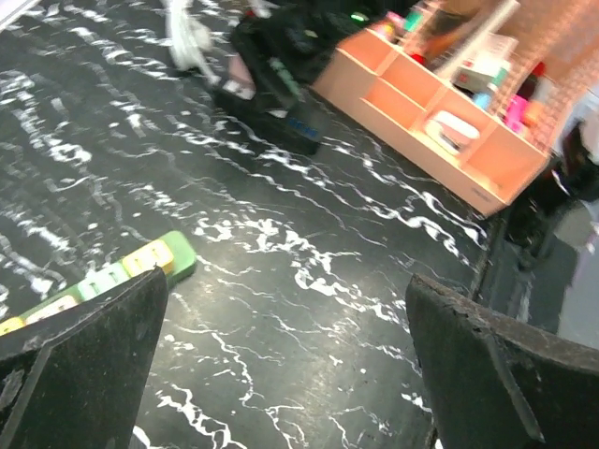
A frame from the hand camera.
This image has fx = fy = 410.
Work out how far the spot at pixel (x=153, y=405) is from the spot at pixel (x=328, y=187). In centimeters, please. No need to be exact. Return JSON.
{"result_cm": 33}

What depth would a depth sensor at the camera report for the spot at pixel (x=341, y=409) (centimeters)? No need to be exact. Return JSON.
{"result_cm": 44}

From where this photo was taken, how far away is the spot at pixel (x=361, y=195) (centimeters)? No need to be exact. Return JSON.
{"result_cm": 55}

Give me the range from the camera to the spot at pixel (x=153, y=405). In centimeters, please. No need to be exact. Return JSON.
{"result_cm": 40}

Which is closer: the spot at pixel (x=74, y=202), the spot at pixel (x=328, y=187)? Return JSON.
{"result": "spot at pixel (x=74, y=202)"}

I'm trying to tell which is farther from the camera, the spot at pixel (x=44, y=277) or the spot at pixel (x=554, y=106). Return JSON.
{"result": "spot at pixel (x=554, y=106)"}

